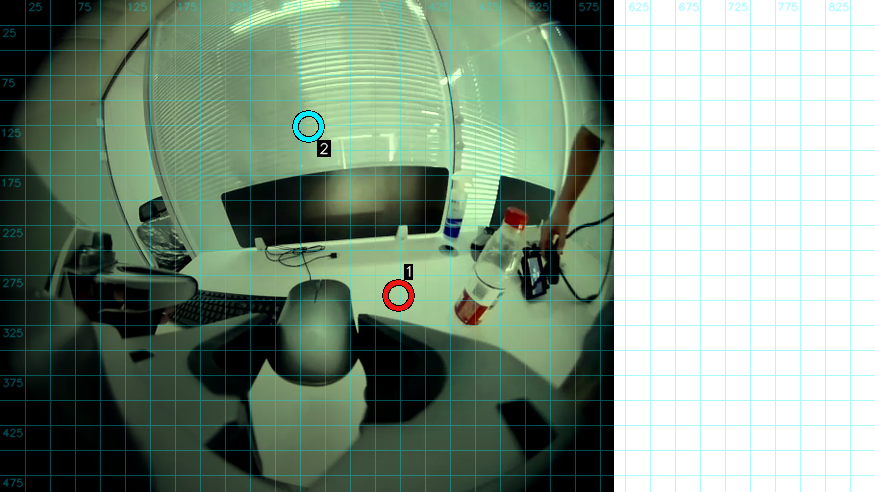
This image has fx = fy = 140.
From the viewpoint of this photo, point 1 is 28.7 cm away.
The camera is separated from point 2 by 37.4 cm.
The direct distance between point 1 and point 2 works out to 52.8 cm.
